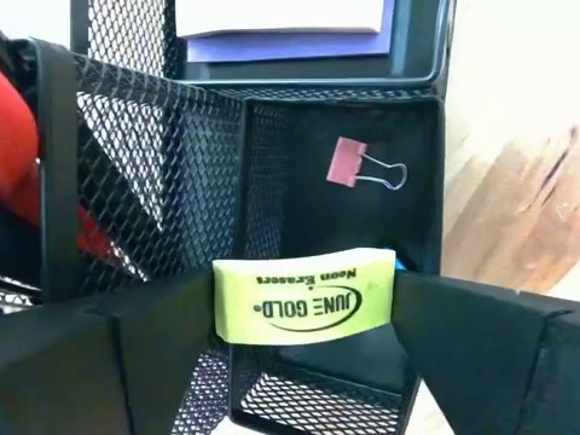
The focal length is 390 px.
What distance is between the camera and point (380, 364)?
148mm

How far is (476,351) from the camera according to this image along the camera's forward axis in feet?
0.256

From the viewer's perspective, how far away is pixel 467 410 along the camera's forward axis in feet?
0.262

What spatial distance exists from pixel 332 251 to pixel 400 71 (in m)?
0.067

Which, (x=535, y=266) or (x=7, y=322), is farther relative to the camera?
(x=535, y=266)

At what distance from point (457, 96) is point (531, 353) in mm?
89

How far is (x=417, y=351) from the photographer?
3.70 inches

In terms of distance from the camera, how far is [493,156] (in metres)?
0.129

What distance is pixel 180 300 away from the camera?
3.13 inches

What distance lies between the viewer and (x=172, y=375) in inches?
3.03

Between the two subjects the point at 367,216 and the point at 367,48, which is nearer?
the point at 367,48

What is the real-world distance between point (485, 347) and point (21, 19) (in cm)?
24.1

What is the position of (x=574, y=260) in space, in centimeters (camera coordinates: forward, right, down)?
(12.6, 8.9, 1.4)

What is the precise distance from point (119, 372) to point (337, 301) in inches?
2.18

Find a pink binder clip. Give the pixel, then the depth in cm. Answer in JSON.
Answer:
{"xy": [346, 162], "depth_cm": 14.1}

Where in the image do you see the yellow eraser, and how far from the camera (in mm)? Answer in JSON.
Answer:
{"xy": [303, 301], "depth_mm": 97}

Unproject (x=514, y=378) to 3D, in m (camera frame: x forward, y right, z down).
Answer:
(0.070, 0.039, 0.028)

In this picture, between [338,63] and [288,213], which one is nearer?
[338,63]

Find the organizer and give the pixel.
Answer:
(244, 181)

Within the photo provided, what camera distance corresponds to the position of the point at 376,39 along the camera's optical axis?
0.401 feet
